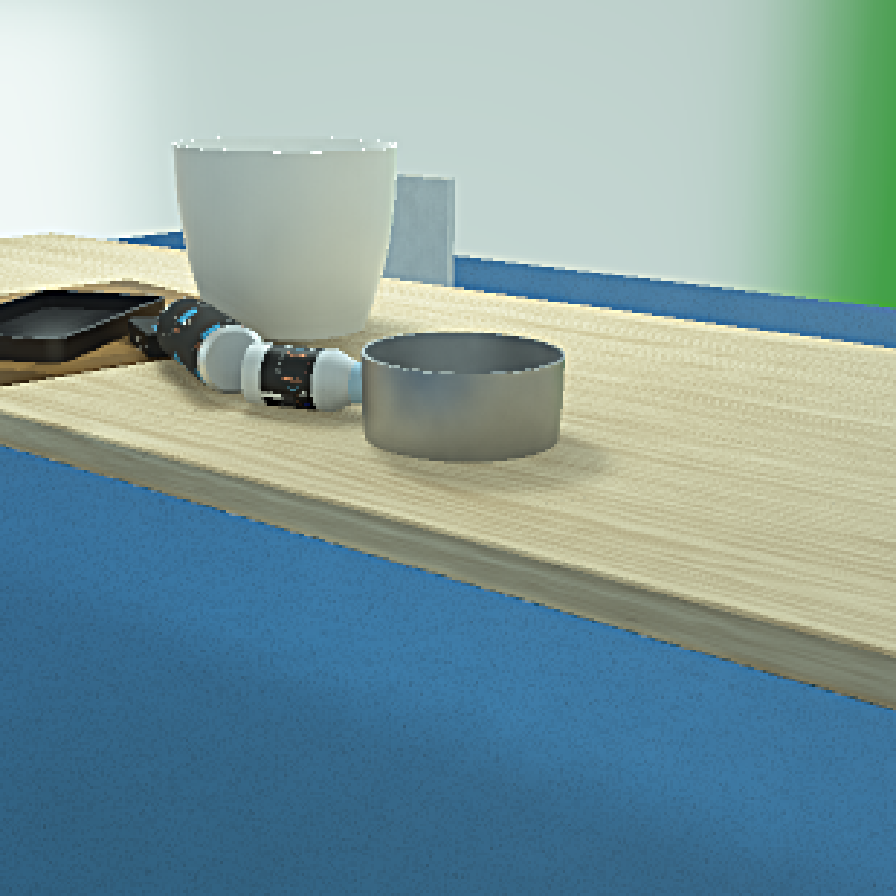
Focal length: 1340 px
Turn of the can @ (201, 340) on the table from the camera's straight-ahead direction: 26°
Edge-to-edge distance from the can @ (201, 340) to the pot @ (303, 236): 6 cm
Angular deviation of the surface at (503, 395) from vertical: 1°
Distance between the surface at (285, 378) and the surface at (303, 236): 24 cm
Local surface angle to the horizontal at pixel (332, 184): 87°
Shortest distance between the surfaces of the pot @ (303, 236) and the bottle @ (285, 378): 18 cm
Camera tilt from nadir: 74°
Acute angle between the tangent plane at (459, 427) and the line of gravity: 3°
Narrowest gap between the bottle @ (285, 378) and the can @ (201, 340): 1 cm
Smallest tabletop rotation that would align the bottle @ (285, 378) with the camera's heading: 72°
